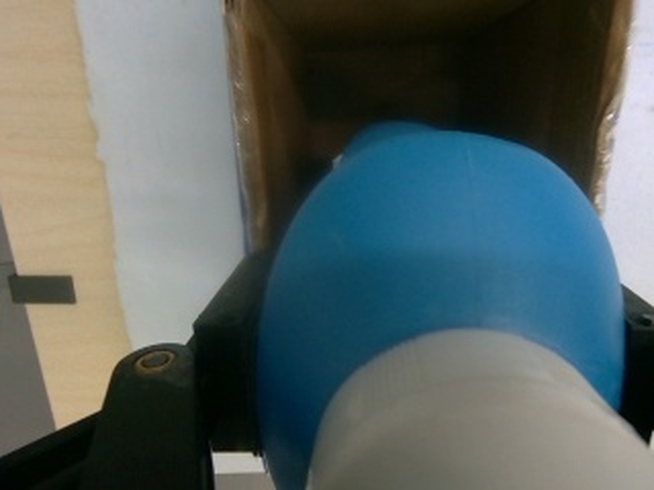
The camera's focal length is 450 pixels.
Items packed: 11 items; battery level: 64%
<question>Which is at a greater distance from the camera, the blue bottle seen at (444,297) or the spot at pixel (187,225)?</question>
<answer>spot at pixel (187,225)</answer>
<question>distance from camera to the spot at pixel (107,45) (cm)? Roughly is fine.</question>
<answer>28</answer>
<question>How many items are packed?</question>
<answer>11 items</answer>
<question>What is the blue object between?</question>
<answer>The black gripper's fingers</answer>
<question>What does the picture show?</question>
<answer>A black gripper holds a rounded blue object with a whitish cylindrical part, above an open cardboard box.</answer>
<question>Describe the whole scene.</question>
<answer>A black gripper holds a smooth blue object with a whitish cylindrical part close to the camera. Behind it is an open brown cardboard box with a dark interior. To the left are a white surface, a strip of light wood and a small dark rectangle.</answer>
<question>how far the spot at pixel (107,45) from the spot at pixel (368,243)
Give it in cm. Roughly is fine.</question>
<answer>28</answer>
